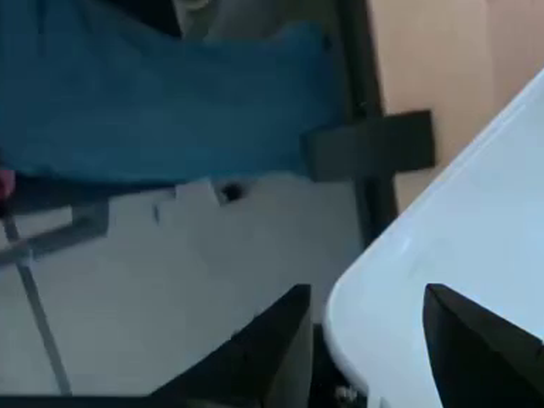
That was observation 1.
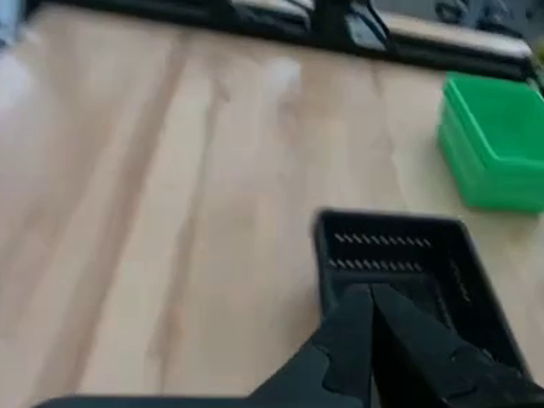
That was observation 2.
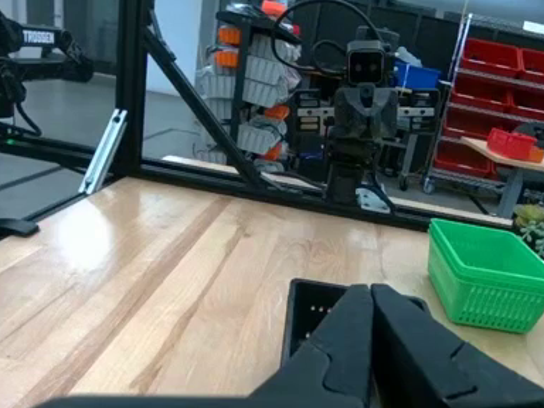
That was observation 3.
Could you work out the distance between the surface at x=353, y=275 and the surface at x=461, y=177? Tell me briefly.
Just about 3790mm.
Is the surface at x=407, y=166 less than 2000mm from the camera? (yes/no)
no
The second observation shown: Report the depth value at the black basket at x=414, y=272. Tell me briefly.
Looks like 339mm.
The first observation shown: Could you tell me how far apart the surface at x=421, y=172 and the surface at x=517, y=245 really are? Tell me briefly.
51mm
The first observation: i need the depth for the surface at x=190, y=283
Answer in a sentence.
That's 1285mm.
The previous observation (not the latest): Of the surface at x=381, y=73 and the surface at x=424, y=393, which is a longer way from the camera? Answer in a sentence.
The surface at x=381, y=73 lies farther out.
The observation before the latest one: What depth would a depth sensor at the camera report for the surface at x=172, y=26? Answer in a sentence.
I'd estimate 613mm.
